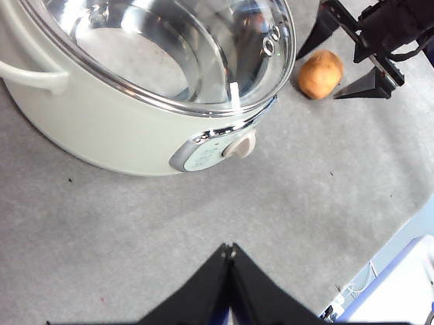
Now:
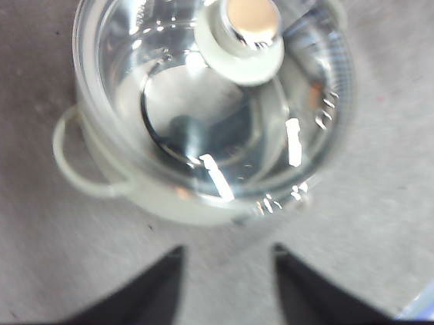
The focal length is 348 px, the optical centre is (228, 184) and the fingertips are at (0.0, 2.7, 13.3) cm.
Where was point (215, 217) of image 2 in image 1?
[154, 148]
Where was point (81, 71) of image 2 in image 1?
out of view
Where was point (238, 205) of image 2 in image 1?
[181, 119]
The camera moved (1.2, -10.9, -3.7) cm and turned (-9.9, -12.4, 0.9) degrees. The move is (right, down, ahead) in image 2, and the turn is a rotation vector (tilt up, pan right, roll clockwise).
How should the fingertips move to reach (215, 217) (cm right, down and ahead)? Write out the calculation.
Same point in image 1: (154, 148)
Lens distortion: small
Without the rotation = (154, 148) rotated by (9.9, 12.4, -0.9) degrees = (228, 87)
Shift in y = 87 - 217 = -130 px
Pixels from centre = 87 - 184 = -97 px
Depth = (focal length × move down - pixels from centre × move ahead) / shift = (348 × (-10.9) - (-97) × (-3.7)) / (-130) = (-3793.2 - 358.9) / (-130) = -4152.1 / (-130) = 31.9 cm
Right of the camera = (x - centre x) × depth / focal length = (215 - 228) × 31.9 / 348 = -1.2 cm
Down from the camera = (y - centre y) × depth / focal length = (217 - 184) × 31.9 / 348 = 3.0 cm
From the fingertips = (right, down, depth) - fingertips = (-1.2, 3.0, 31.9) - (0.0, 2.7, 13.3) = (-1.2, 0.3, 18.6) cm
Between the fingers? no
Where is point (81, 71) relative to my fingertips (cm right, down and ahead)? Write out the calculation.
Same point in image 1: out of view, so can't triangulate
Depth by eye ≈ 25.9 cm
Right of the camera = (x - centre x) × depth / focal length = (81 - 228) × 25.9 / 348 = -10.9 cm
Down from the camera = (y - centre y) × depth / focal length = (71 - 184) × 25.9 / 348 = -8.4 cm
From the fingertips = (right, down, depth) - fingertips = (-10.9, -8.4, 25.9) - (0.0, 2.7, 13.3) = (-10.9, -11.1, 12.6) cm
Between the fingers? no
